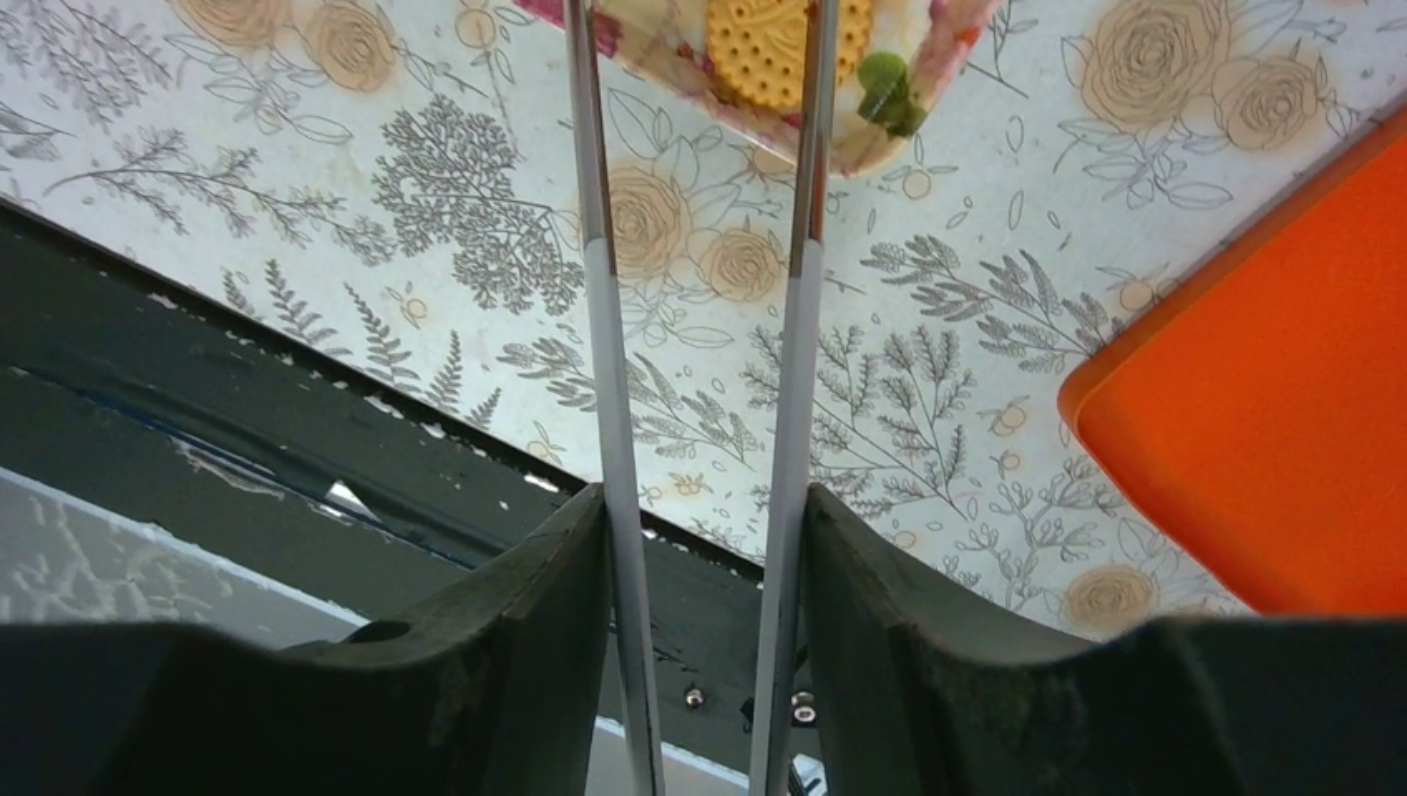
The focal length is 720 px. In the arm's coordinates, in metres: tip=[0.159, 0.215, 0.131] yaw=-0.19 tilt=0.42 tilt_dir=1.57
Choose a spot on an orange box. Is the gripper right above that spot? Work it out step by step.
Orange box: at (1233, 410)
Going straight down, the gripper lands at: (738, 300)
Gap right in the image ≈ 0.185 m
Gap up in the image ≈ -0.038 m
Image right, in the arm's axes = (cos(yaw), sin(yaw)) = (cos(-0.19), sin(-0.19)) = (0.982, -0.189)
Image up, in the arm's axes = (-sin(yaw), cos(yaw)) = (0.189, 0.982)
Move = gap right × image right + gap up × image up = 0.185 × (0.982, -0.189) + (-0.038) × (0.189, 0.982) = (0.174, -0.072) m
Target = tip + move = (0.159, 0.215) + (0.174, -0.072) = (0.333, 0.143) m
Distance to move = √(0.174² + (-0.072)²) = 0.188 m
Lined up (within 0.02 m)? 0.188 ≥ 0.02, so no
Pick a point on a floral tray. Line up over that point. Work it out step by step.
Floral tray: at (652, 32)
Going straight down, the gripper lands at: (738, 300)
Gap right in the image ≈ -0.027 m
Gap up in the image ≈ 0.087 m
Image right, in the arm's axes = (cos(yaw), sin(yaw)) = (cos(-0.19), sin(-0.19)) = (0.982, -0.189)
Image up, in the arm's axes = (-sin(yaw), cos(yaw)) = (0.189, 0.982)
Move = gap right × image right + gap up × image up = -0.027 × (0.982, -0.189) + 0.087 × (0.189, 0.982) = (-0.010, 0.091) m
Target = tip + move = (0.159, 0.215) + (-0.010, 0.091) = (0.149, 0.306) m
Distance to move = √((-0.010)² + 0.091²) = 0.092 m
Lined up before moving (within 0.02 m)? 0.092 ≥ 0.02, so no
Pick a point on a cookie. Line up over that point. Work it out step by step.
Cookie: at (745, 57)
Going straight down, the gripper lands at: (738, 300)
Gap right in the image ≈ 0.002 m
Gap up in the image ≈ 0.081 m
Image right, in the arm's axes = (cos(yaw), sin(yaw)) = (cos(-0.19), sin(-0.19)) = (0.982, -0.189)
Image up, in the arm's axes = (-sin(yaw), cos(yaw)) = (0.189, 0.982)
Move = gap right × image right + gap up × image up = 0.002 × (0.982, -0.189) + 0.081 × (0.189, 0.982) = (0.017, 0.079) m
Target = tip + move = (0.159, 0.215) + (0.017, 0.079) = (0.176, 0.294) m
Distance to move = √(0.017² + 0.079²) = 0.081 m
Lined up before moving (within 0.02 m)? 0.081 ≥ 0.02, so no
